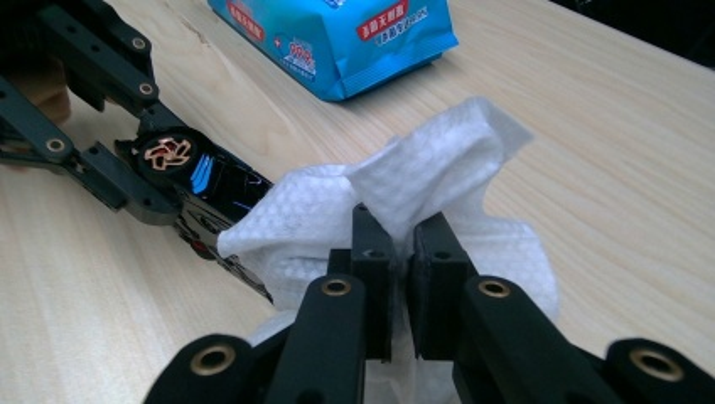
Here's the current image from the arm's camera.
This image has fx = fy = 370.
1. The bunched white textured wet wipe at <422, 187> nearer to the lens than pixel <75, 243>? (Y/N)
Y.
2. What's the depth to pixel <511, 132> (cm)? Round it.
About 10 centimeters.
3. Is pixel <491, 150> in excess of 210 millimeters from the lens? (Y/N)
N.
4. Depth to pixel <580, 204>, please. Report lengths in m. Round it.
About 0.21 meters.
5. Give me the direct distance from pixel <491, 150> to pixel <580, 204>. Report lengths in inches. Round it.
About 6 inches.
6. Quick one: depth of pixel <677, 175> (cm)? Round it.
About 23 centimeters.
